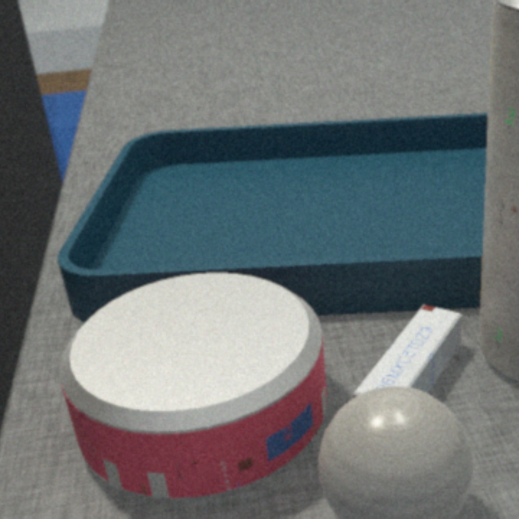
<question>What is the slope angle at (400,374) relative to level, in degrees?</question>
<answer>0</answer>
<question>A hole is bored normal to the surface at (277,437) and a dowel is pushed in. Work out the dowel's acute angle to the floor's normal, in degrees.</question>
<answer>90</answer>
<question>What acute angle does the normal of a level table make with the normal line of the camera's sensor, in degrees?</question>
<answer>61</answer>
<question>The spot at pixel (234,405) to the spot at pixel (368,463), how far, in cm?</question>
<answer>4.7</answer>
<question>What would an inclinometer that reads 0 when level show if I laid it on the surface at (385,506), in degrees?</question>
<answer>77</answer>
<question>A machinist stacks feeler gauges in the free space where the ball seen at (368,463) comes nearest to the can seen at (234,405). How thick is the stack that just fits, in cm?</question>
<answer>1.6</answer>
